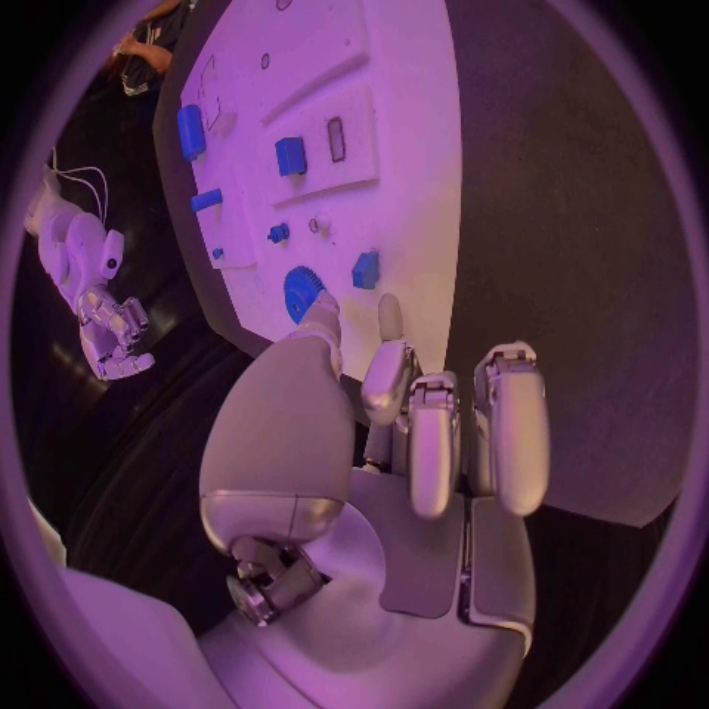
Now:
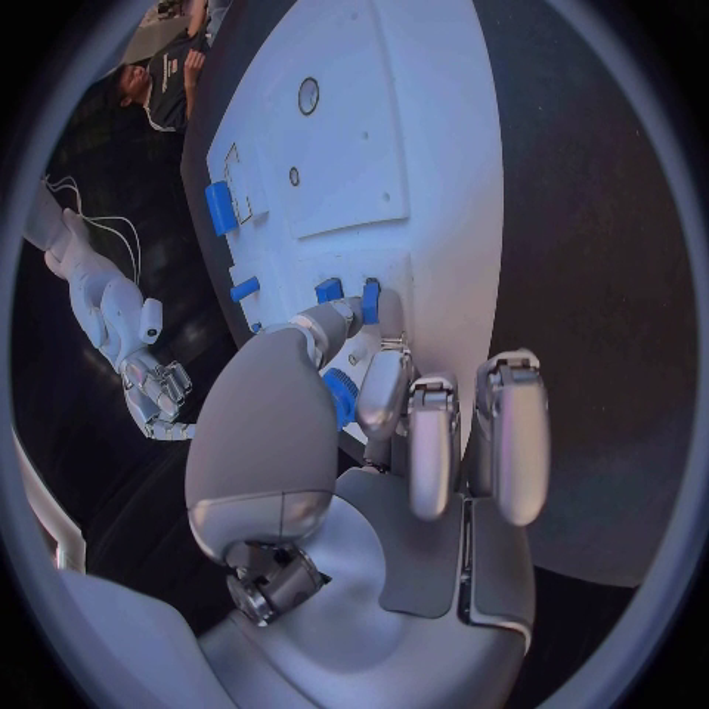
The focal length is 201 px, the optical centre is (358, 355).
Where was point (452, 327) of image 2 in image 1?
[419, 150]
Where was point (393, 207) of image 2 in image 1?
[355, 52]
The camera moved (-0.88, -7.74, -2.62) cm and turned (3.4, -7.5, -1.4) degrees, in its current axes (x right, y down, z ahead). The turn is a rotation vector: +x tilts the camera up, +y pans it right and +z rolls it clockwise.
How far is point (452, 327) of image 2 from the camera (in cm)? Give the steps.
Match in image 1: (419, 150)
Lens distortion: too large to triangulate
Depth ≈ 12.0 cm
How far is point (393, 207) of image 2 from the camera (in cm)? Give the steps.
Match in image 1: (355, 52)
Lens distortion: too large to triangulate
Depth ≈ 10.1 cm
